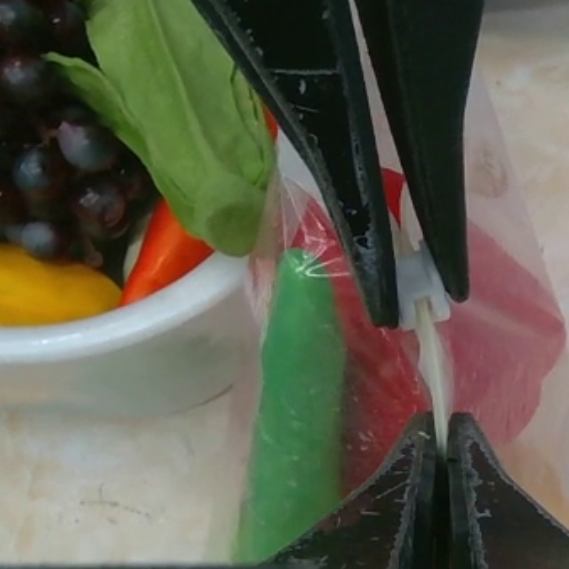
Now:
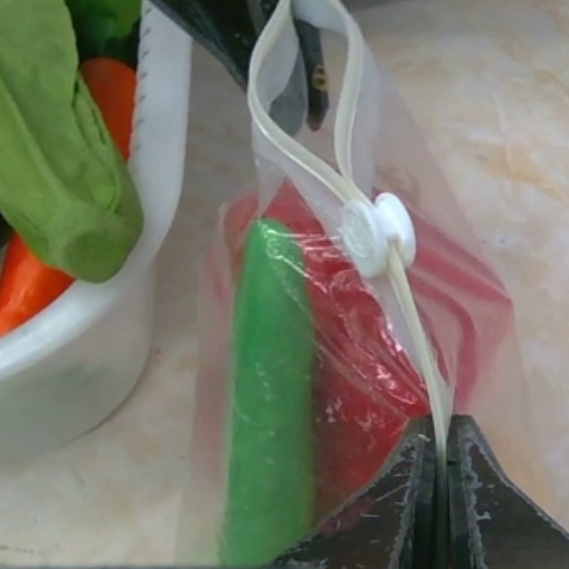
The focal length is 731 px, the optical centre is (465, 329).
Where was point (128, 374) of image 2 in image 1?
[248, 351]
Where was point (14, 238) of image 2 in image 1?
[160, 206]
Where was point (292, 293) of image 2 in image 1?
moved
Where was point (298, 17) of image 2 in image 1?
moved
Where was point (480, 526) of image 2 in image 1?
on the gripper
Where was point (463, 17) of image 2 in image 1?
out of view
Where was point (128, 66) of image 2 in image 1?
hidden
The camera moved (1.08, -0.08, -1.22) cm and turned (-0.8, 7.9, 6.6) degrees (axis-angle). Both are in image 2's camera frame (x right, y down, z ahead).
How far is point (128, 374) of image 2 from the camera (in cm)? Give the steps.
Same point in image 1: (248, 351)
Lens distortion: small
Without the rotation = (248, 351) rotated by (0.8, -7.9, -6.6) degrees = (137, 374)
Shift in x = 137 - 128 = 9 px, too small to triangulate
Depth by eye ≈ 35.0 cm
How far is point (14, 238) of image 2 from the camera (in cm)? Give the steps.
Same point in image 1: (160, 206)
Lens distortion: small
Without the rotation = (160, 206) rotated by (0.8, -7.9, -6.6) degrees = (19, 231)
Shift in y = 231 - 238 = -7 px, too small to triangulate
Depth by eye ≈ 30.8 cm
